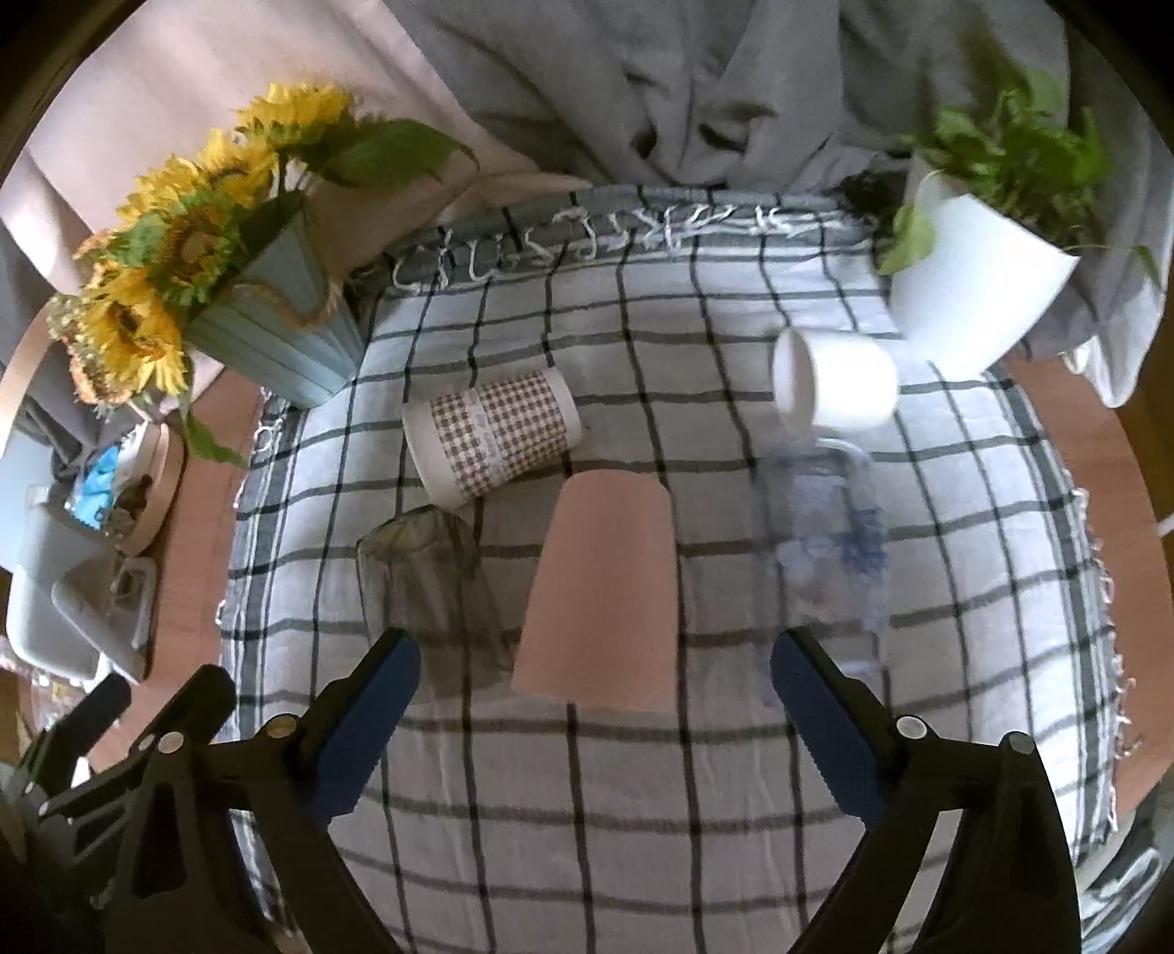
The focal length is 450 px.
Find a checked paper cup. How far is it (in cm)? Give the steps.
Pixel: (491, 433)
Edge pixels: (413, 461), (577, 413)
Apparent size = √((577 - 413)² + (461 - 413)²) = 171 px
Actual size ≈ 9.5 cm
Distance from the camera = focal length · actual size / apparent size = 450 · 9.5 / 171 = 25.0 cm
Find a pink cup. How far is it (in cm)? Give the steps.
Pixel: (598, 587)
Edge pixels: (531, 587), (678, 593)
Apparent size = √((678 - 531)² + (593 - 587)²) = 147 px
Actual size ≈ 6.7 cm
Distance from the camera = focal length · actual size / apparent size = 450 · 6.7 / 147 = 20.5 cm
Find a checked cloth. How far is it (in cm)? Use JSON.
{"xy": [587, 807], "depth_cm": 20.0}
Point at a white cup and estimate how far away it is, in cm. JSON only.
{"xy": [836, 378], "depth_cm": 21.0}
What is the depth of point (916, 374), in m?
0.270
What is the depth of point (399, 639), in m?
0.098
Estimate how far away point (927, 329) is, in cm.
25.4
